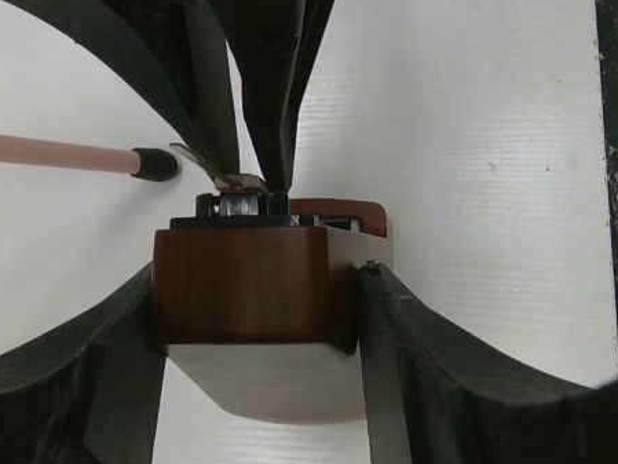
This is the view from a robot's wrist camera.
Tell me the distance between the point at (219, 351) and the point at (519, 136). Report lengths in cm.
~25.4 centimeters
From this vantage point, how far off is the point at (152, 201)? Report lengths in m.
That's 0.326 meters.
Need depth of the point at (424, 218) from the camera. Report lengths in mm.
I'd estimate 308 millimeters.
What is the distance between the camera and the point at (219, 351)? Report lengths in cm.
It's 11.5 centimeters away.
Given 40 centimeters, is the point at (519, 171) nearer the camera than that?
Yes.
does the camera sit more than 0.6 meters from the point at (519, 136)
No.
